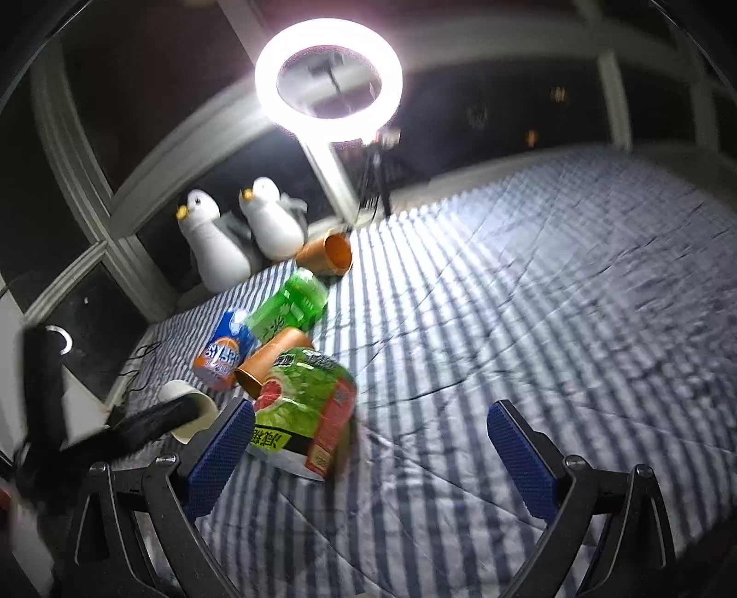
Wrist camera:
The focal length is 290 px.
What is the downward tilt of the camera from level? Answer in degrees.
~35°.

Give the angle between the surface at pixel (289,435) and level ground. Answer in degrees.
~49°.

